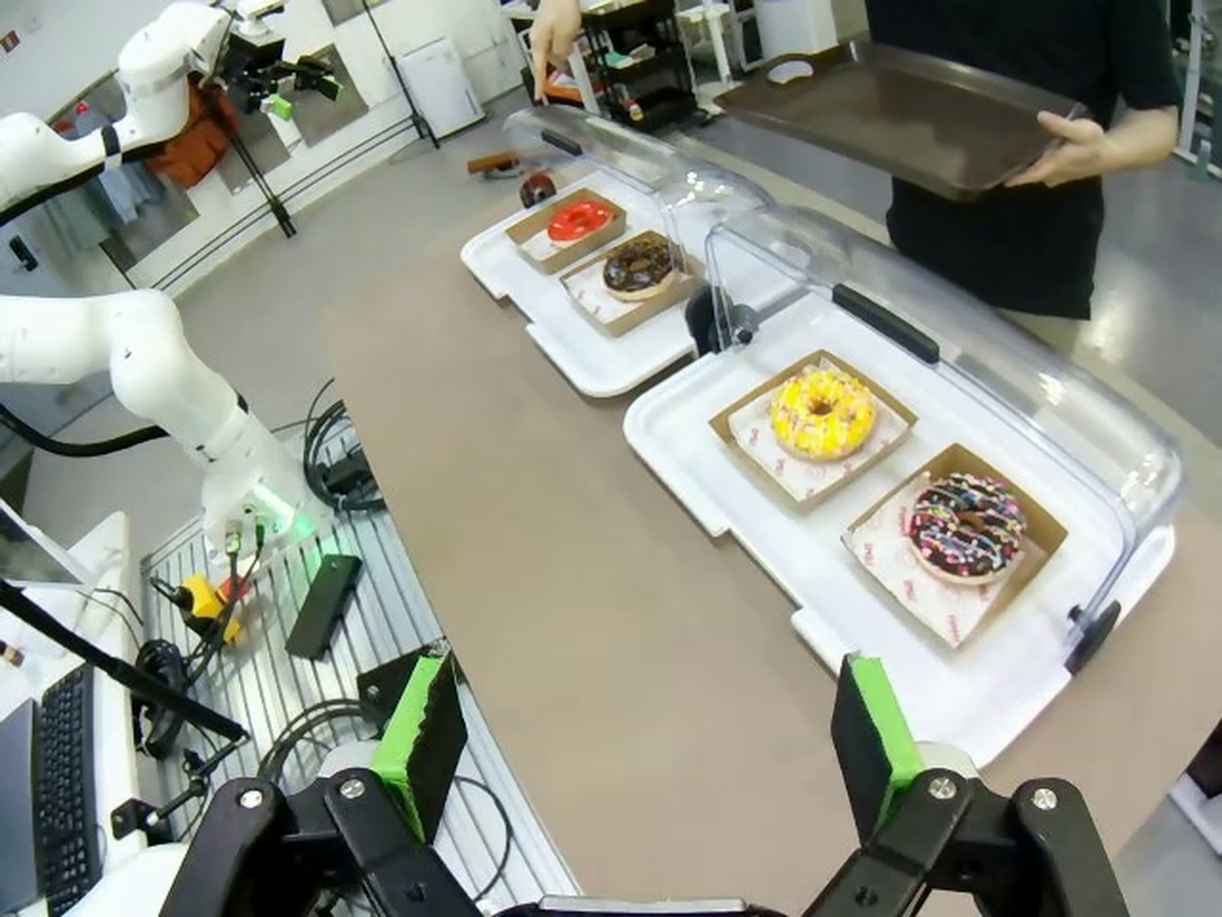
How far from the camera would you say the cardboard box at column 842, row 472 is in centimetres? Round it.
57

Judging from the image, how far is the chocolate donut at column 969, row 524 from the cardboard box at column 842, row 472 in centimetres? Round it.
13

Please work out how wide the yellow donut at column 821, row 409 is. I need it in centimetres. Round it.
9

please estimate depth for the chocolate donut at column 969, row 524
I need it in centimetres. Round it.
48

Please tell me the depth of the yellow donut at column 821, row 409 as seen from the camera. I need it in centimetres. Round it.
62

